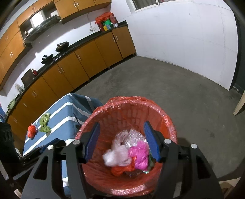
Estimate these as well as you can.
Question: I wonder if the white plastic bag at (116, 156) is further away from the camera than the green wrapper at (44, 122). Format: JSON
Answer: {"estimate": false}

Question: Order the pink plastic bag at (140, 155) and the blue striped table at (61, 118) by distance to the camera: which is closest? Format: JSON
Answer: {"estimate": "pink plastic bag"}

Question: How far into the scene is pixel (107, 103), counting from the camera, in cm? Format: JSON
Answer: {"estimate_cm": 32.6}

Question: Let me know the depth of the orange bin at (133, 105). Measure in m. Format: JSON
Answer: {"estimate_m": 0.301}

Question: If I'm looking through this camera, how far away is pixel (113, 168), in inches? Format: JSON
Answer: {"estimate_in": 10.9}

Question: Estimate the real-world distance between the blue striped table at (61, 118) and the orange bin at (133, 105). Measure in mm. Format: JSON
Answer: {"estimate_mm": 342}

